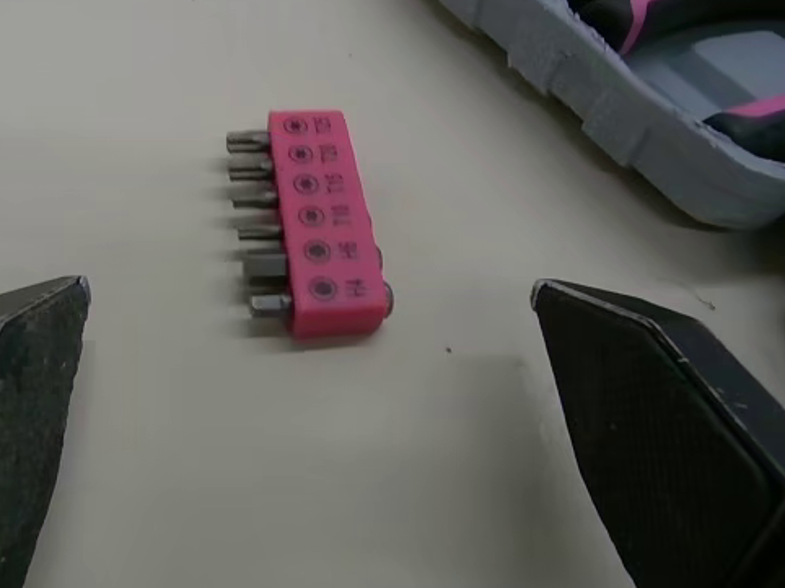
Measured side to side, is the pink plastic bit holder at column 329, row 215 larger than 50 mm?
Answer: no
Estimate how far from the lens the pink plastic bit holder at column 329, row 215 is. Reply in plain English.
Answer: Judging by eye, the pink plastic bit holder at column 329, row 215 is 110 mm from the camera.
